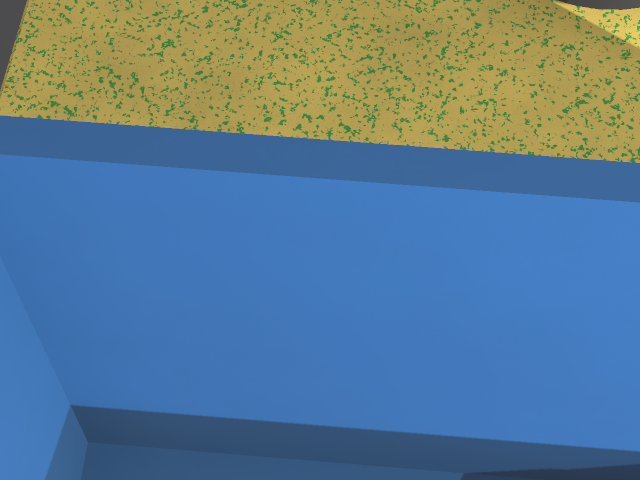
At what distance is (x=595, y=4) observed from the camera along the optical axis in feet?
1.966

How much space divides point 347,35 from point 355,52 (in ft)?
0.037

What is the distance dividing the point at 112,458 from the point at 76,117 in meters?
0.173

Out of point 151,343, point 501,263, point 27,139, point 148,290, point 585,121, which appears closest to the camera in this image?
point 27,139

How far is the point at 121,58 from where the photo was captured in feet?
1.932

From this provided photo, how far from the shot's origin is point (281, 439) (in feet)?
1.534

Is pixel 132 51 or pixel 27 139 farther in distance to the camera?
pixel 132 51

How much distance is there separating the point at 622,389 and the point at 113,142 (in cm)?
19.5

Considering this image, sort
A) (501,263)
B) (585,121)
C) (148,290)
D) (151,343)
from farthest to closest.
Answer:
(585,121) > (151,343) > (148,290) > (501,263)

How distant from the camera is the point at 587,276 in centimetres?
33.0

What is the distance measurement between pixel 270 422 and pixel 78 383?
0.073m

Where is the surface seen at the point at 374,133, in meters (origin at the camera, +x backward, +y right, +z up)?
(-0.569, 0.026, 0.051)

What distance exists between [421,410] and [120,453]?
0.134m

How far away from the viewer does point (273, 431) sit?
1.511 feet

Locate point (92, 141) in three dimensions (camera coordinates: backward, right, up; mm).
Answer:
(-302, -57, 25)

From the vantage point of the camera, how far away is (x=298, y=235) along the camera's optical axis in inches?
12.74

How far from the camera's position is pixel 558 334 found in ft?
1.195

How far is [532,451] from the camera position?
456 mm

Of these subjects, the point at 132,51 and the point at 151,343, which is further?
the point at 132,51

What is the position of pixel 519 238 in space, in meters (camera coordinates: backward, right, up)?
(-0.315, 0.053, 0.000)

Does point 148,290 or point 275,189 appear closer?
point 275,189

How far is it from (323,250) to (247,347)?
0.245ft

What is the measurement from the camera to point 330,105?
0.576 meters
